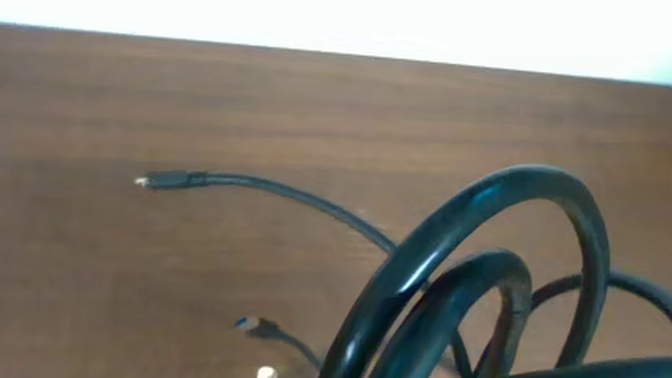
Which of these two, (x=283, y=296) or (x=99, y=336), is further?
(x=283, y=296)

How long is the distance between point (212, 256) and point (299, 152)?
136 mm

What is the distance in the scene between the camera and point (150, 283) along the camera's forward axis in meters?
0.439

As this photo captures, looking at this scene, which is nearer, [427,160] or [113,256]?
[113,256]

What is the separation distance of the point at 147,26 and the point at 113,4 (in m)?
0.037

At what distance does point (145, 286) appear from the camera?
1.434ft

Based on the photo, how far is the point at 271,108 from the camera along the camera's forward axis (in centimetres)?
55.2

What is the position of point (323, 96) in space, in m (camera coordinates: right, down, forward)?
(-0.013, -0.094, 0.574)

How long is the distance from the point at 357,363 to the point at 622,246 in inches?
22.25

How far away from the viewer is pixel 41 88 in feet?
1.674

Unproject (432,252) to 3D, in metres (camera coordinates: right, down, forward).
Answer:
(0.014, 0.010, 0.081)

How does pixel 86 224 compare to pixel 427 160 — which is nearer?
pixel 86 224

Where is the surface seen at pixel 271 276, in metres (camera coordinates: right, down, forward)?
(-0.055, 0.075, 0.463)

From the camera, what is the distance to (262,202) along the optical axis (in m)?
0.497

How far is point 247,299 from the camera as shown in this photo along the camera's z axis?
448 millimetres

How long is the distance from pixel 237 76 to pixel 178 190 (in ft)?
0.473

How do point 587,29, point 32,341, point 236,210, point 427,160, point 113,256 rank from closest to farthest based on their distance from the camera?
point 32,341 → point 113,256 → point 236,210 → point 427,160 → point 587,29

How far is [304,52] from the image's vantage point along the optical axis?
0.598 m

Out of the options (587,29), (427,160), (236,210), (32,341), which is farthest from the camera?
(587,29)

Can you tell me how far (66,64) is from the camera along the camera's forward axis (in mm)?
529

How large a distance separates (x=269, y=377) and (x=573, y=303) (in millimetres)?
295

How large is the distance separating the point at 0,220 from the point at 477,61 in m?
0.508

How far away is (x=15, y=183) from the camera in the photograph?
45.9 cm
